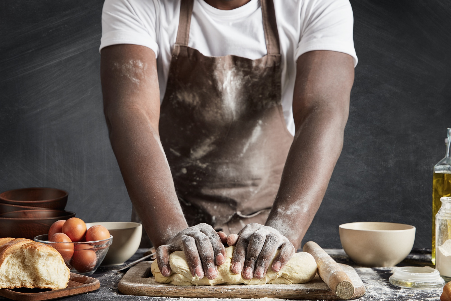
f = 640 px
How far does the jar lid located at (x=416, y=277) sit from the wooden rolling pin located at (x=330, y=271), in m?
Just about 0.158 m.
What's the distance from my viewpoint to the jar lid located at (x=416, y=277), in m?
1.122 m, roughly.
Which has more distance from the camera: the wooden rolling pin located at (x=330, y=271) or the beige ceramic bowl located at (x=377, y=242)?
The beige ceramic bowl.
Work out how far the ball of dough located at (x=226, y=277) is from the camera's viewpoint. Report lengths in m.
The ball of dough located at (x=226, y=277) sits about 1.101 m away.
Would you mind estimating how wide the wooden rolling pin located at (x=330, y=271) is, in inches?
It measures about 1.5 in.
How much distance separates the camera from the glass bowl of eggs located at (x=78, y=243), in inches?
47.5 in from the camera.
